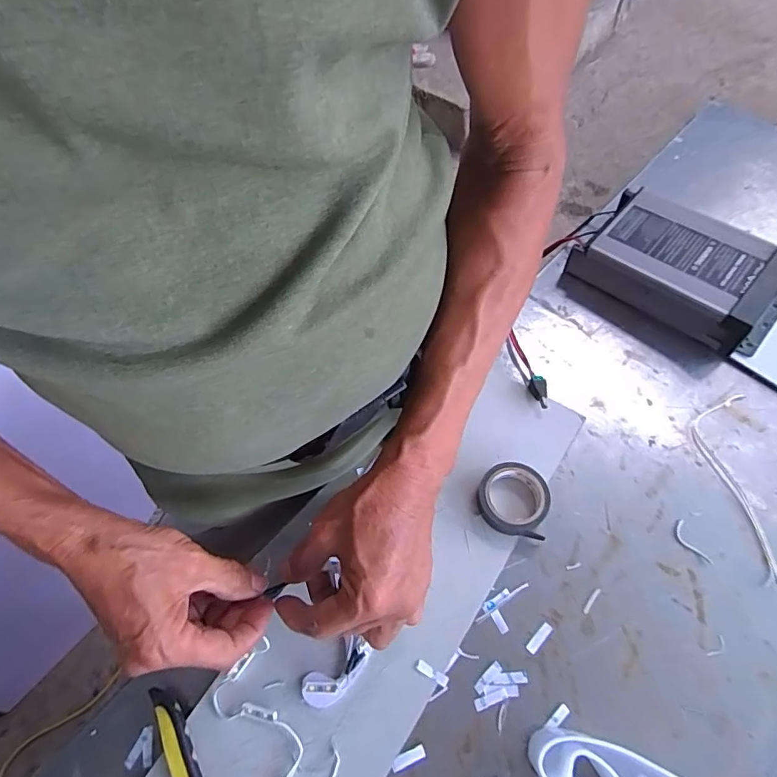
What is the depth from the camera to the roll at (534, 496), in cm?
41.8
